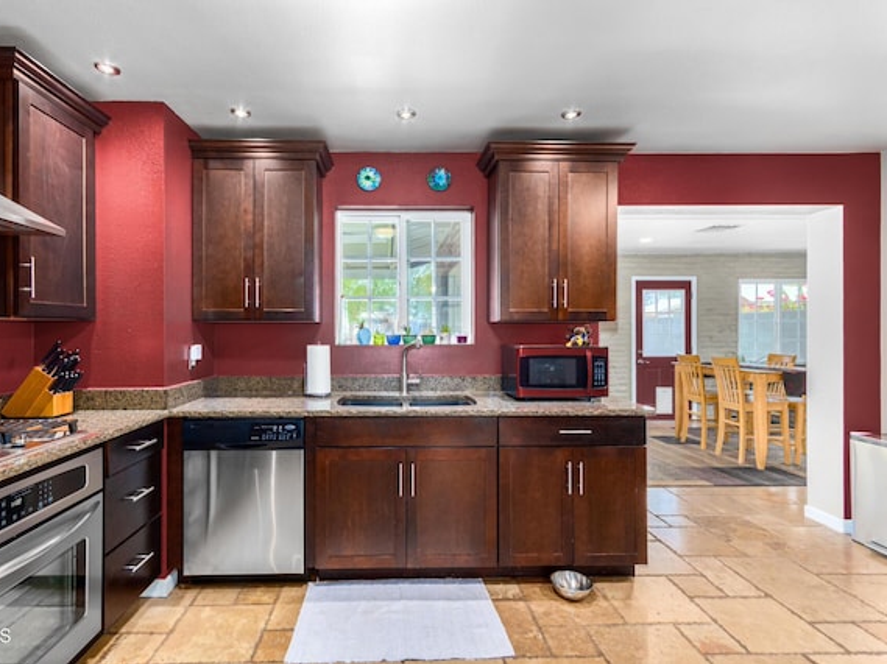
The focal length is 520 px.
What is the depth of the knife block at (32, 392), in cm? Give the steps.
Opposite edges: (1, 410), (73, 410)
Real size ≈ 33.2 cm
Size in pixels = 73 - 1 = 72 px
Distance = focal length · real size / size in pixels = 520 · 33.2 / 72 = 239.8 cm
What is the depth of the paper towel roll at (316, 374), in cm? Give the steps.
Opposite edges: (318, 344), (318, 397)
Real size ≈ 32.7 cm
Size in pixels = 397 - 344 = 53 px
Distance = focal length · real size / size in pixels = 520 · 32.7 / 53 = 320.8 cm
